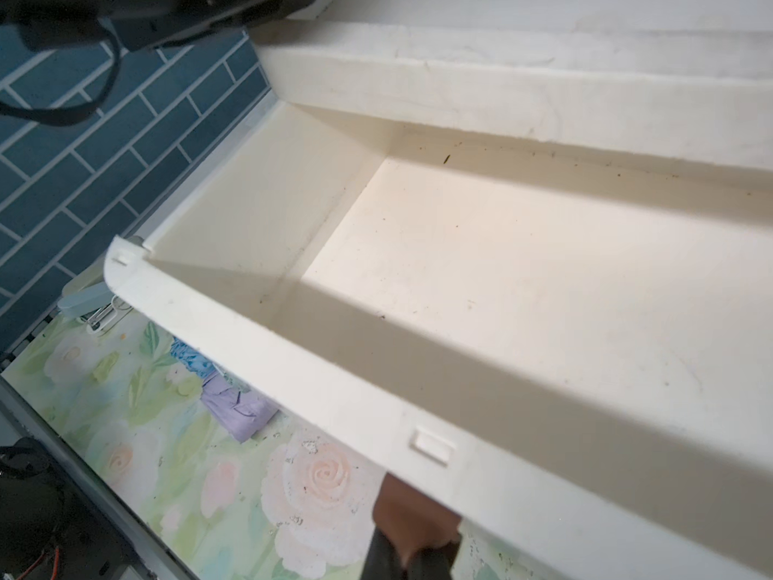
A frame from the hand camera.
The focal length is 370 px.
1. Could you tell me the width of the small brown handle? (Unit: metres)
0.017 m
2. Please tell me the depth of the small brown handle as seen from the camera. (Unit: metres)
0.081 m
